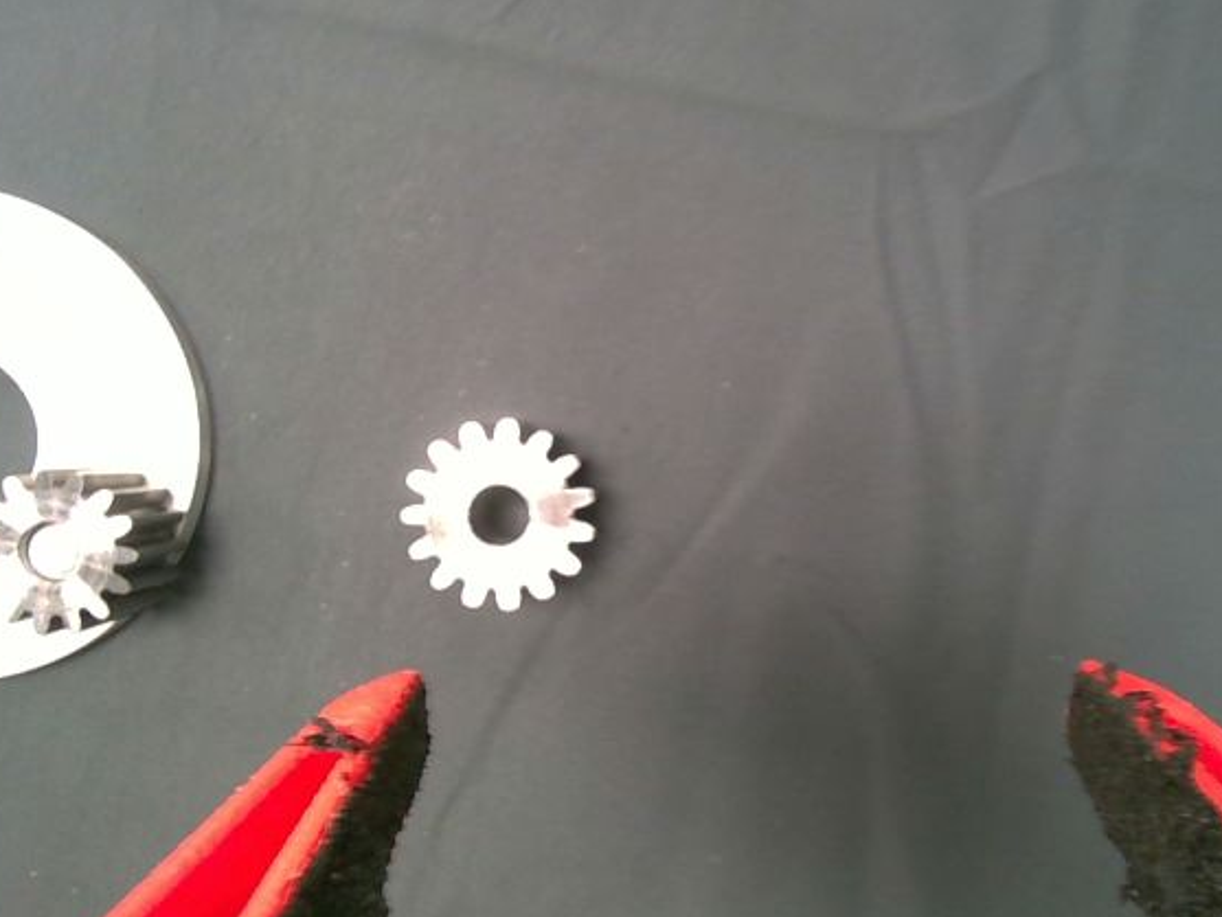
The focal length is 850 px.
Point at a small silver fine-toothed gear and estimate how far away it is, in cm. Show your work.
Pixel: (485, 463)
Endpoints: (432, 443), (552, 574)
Apparent span = √((552 − 432)² + (574 − 443)²) = 178 px
Physical span ≈ 4.8 cm
Depth = focal length × physical span ÷ apparent span = 850 × 4.8 ÷ 178 = 22.9 cm
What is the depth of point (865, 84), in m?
0.259
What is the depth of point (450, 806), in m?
0.255
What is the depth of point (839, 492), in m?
0.261
